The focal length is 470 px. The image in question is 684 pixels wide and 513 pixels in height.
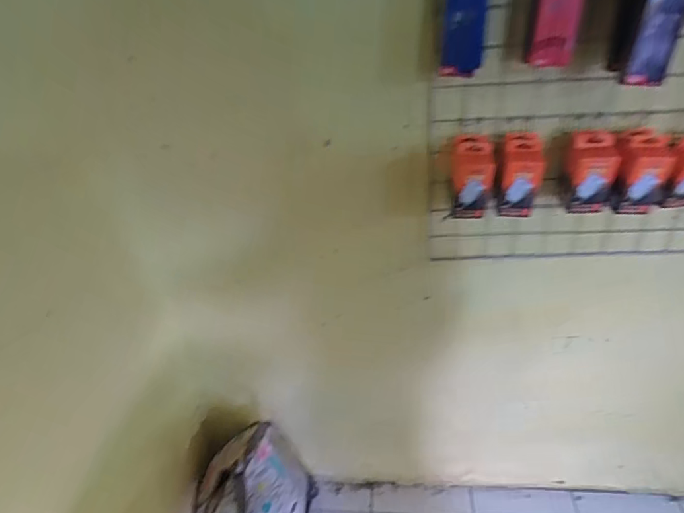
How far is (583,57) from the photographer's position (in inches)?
27.10

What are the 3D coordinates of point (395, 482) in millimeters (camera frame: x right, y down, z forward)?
(162, 684, 1423)

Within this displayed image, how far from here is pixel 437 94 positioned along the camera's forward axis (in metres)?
0.76

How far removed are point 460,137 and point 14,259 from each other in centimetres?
80.9

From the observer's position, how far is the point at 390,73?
0.72m

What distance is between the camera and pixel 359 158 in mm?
821

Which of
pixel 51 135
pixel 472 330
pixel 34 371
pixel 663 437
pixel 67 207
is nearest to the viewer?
pixel 51 135

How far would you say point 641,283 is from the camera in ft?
3.16

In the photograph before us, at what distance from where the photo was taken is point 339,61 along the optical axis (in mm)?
644

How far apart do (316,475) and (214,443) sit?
1.201ft

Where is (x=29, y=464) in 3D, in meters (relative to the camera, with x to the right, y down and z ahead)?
(-0.603, 0.401, 0.906)

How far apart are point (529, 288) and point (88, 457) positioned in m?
0.97

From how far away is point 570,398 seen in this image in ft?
3.84

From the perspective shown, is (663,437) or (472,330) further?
(663,437)

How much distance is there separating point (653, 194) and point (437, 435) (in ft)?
2.72

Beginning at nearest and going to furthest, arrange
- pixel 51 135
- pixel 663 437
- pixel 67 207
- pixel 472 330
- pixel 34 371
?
pixel 51 135
pixel 67 207
pixel 34 371
pixel 472 330
pixel 663 437

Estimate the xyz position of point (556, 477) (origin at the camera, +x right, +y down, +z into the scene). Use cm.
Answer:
(62.3, 64.4, 136.7)

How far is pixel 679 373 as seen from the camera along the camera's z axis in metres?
1.09

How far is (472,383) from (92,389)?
0.86m

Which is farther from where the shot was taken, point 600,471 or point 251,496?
point 600,471

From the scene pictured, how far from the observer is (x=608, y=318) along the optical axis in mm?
1022

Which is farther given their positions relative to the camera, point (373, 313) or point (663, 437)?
point (663, 437)

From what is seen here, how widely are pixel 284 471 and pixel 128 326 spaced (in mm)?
536
